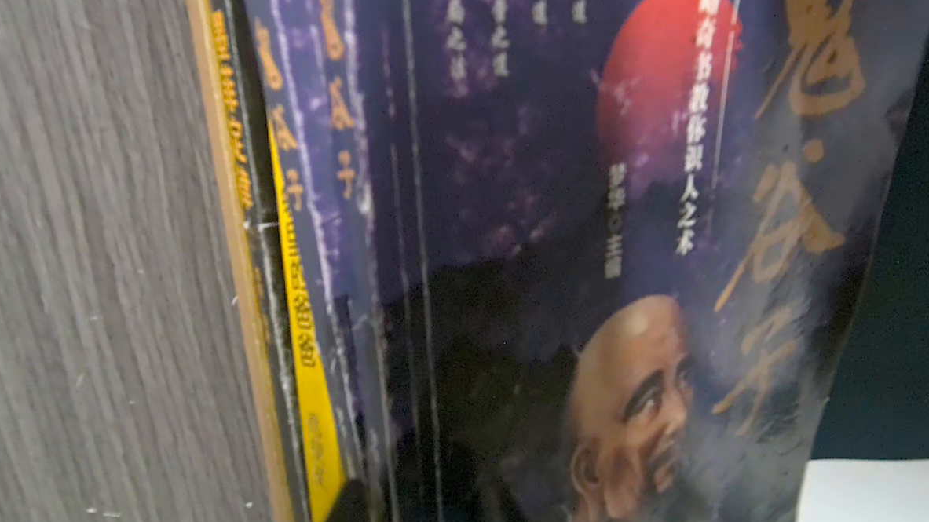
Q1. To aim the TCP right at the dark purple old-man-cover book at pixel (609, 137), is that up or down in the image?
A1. Up

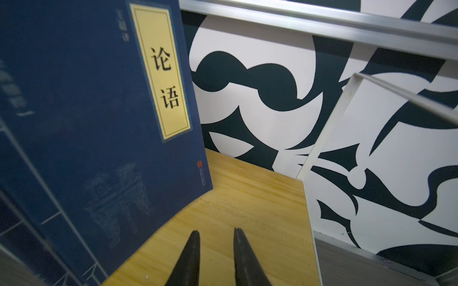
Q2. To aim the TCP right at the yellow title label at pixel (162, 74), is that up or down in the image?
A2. Up

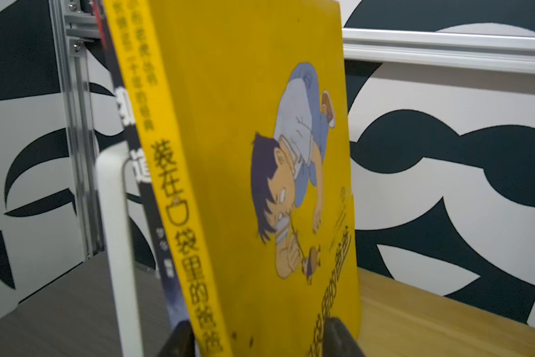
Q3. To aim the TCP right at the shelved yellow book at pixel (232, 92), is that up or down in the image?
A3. Up

